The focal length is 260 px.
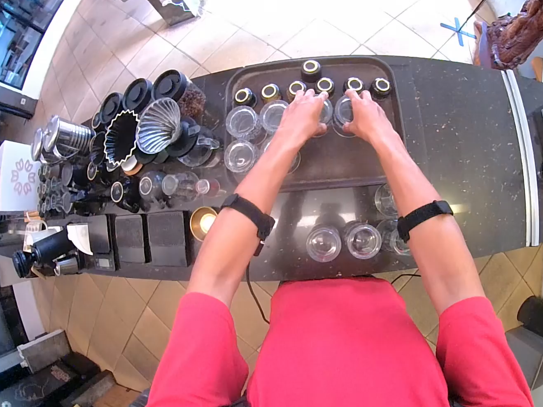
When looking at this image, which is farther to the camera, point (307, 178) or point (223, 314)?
point (307, 178)

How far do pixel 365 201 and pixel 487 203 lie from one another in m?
0.393

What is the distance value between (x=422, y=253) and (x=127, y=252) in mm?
808

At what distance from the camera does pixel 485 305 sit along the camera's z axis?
0.611 ft

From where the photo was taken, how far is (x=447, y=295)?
23.5cm

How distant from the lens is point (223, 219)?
0.329 meters

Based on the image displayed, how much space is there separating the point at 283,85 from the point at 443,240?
1.788ft

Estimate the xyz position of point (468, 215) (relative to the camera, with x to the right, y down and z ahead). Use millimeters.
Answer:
(534, 32, 544)

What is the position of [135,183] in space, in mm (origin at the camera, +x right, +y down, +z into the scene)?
(-450, -65, 748)

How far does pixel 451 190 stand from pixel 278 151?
50.0cm

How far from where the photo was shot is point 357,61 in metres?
0.607

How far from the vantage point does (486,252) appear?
1.745 feet

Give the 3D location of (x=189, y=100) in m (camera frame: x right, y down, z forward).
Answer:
(-0.250, -0.292, 0.671)

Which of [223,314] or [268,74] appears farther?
[268,74]

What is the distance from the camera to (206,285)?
0.292m

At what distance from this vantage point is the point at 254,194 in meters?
0.356

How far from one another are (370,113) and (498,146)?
1.662 ft

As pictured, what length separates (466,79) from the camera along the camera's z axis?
0.546 m

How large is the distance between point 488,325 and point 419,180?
0.223 m

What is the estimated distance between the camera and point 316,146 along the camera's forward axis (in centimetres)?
63.1
